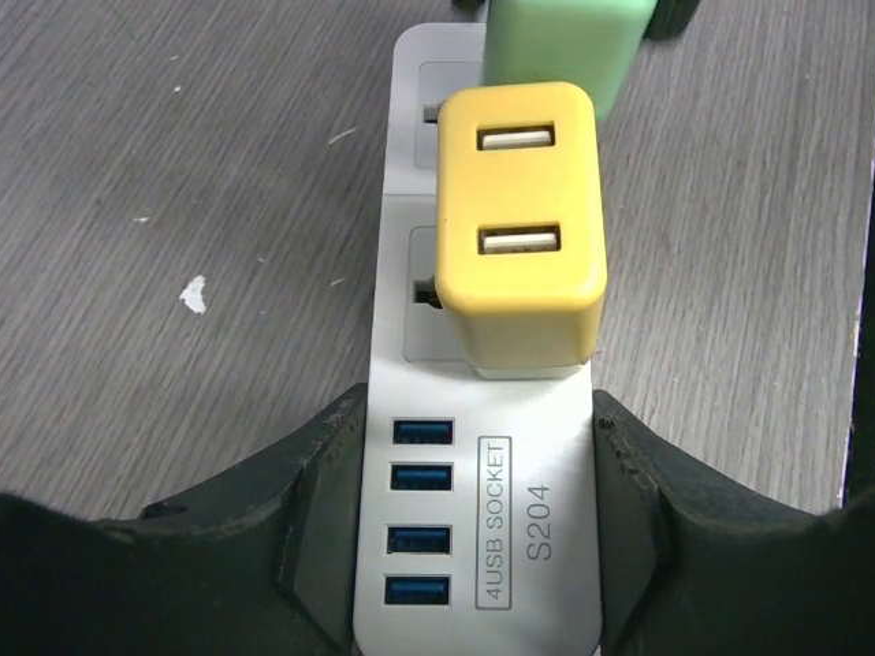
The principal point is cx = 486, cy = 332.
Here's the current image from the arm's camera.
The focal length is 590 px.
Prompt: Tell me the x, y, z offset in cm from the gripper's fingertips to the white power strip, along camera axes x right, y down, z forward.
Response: [0.1, 3.1, -3.5]

